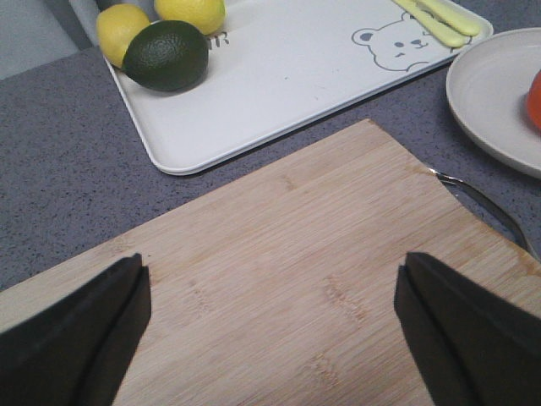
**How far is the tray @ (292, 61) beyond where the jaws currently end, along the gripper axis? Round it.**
37 centimetres

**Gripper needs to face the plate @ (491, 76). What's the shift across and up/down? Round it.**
right: 21 centimetres and up: 3 centimetres

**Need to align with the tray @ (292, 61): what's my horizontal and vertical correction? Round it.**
right: 3 centimetres and up: 4 centimetres

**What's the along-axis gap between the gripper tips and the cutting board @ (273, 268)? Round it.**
14 centimetres

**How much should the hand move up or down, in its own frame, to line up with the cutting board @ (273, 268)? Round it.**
down: 8 centimetres

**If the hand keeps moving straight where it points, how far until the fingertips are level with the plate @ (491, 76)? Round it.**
31 centimetres

